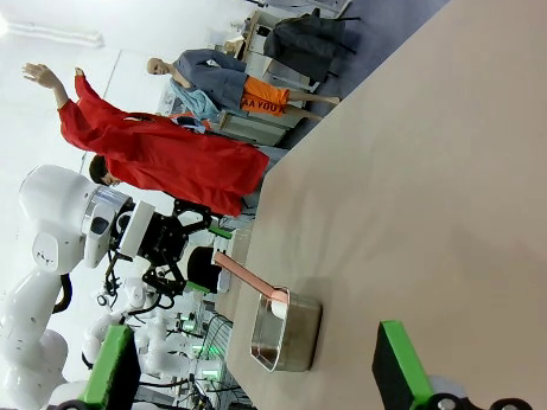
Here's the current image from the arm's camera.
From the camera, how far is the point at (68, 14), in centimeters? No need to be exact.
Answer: Somewhere near 383 centimeters.
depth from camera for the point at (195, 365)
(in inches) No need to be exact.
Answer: Depth: 88 inches.
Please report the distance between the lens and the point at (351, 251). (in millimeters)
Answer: 566 millimeters, roughly.
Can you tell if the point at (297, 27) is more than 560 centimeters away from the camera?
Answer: no
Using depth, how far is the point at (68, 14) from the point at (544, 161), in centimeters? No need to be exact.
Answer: Roughly 469 centimeters.
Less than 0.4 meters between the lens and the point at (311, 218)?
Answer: no
